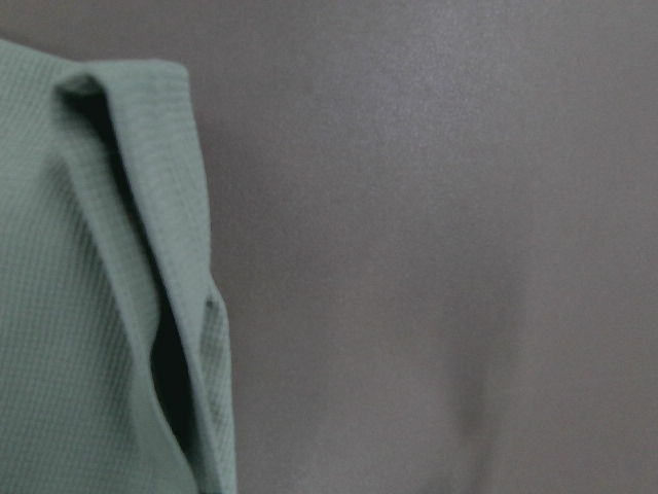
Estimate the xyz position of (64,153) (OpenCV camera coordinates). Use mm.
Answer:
(-76, -26, 136)

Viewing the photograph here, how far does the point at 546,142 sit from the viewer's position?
0.174m

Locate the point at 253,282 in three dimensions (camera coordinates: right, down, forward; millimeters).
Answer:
(-25, 12, 157)

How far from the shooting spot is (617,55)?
0.179 metres

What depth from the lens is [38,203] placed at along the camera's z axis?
0.465ft

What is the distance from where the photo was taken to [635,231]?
181mm

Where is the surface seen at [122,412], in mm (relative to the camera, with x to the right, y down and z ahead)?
(-66, 53, 152)

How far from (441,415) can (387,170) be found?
0.089m

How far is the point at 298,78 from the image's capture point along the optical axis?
15.8 centimetres

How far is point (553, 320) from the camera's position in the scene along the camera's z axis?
0.176 m

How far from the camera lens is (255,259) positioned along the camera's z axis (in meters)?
0.157

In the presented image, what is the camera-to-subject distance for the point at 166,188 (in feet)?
0.451

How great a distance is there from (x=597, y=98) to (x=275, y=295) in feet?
0.459

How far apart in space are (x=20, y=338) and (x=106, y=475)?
5.1cm

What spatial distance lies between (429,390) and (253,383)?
6.2 centimetres

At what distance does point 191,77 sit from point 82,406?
0.110 metres

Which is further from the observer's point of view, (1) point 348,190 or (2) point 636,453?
(2) point 636,453

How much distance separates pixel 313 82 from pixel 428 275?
7.7 centimetres

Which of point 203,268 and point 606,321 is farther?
point 606,321

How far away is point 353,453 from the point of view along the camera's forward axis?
16.3cm
